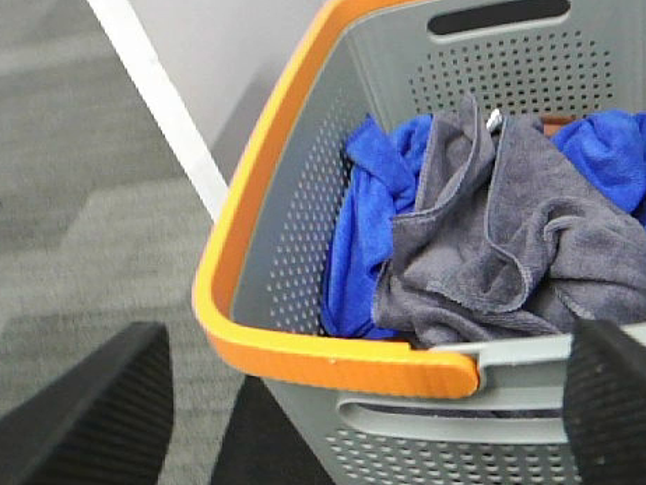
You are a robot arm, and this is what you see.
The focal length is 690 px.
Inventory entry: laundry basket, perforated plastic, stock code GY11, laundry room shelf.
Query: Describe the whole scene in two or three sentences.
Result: A grey plastic basket with small holes and an orange strip along part of its rim stands on a grey floor beside a pale wall. Inside it are crumpled grey and blue cloths. Dark, blurry gripper fingers show at the lower left and lower right edges.
Query: how far away is the grey perforated basket at (511, 470) from the camera in this shot
Result: About 33.6 centimetres
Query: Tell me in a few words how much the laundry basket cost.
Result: Can't tell from the photo.
Query: distance the floor at (49, 190) and the towel at (518, 242)
Result: About 191.5 centimetres
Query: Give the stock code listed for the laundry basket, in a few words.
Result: GY11
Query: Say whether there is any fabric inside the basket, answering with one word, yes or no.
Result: Yes
Query: Identify the one closer to the camera: the bright blue cloth at (364, 213) or the floor at (49, 190).
Result: The bright blue cloth
